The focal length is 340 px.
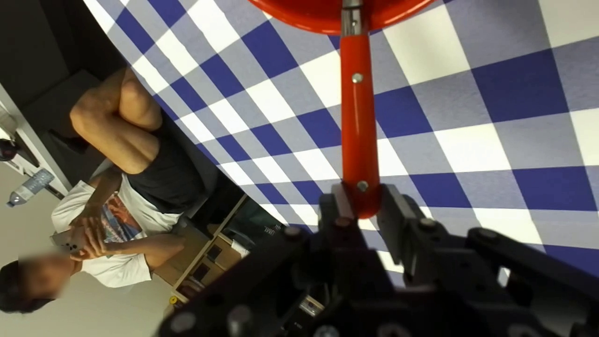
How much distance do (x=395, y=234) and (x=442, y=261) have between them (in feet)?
0.126

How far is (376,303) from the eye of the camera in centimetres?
8.1

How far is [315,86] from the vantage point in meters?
0.291

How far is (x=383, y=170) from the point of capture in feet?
1.061

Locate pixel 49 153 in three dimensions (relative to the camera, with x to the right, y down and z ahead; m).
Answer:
(-1.020, -0.059, 1.403)

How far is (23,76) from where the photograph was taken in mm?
2045

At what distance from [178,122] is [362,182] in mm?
383

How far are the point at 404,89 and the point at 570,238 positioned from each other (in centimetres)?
17.2

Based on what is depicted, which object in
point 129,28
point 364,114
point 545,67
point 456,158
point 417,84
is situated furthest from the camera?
point 129,28

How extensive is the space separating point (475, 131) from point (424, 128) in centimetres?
3.5

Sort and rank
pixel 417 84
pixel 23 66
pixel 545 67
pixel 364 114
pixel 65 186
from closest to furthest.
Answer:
pixel 364 114 → pixel 545 67 → pixel 417 84 → pixel 65 186 → pixel 23 66

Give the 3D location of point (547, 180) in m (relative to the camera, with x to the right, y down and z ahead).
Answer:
(0.172, 0.009, 0.238)

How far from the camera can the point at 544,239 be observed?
0.278 m

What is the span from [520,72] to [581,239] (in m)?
0.150

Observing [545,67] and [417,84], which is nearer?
[545,67]

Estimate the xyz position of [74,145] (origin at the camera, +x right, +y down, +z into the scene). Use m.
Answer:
(-0.864, -0.088, 1.323)

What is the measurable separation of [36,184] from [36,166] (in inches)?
3.11

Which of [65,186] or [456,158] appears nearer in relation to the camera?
[456,158]

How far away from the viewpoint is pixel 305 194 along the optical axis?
43.4cm

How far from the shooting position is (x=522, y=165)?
9.47 inches

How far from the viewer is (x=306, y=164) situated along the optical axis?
38.5 cm

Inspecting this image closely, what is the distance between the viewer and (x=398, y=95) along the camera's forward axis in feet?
0.834

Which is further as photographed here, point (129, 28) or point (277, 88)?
point (129, 28)
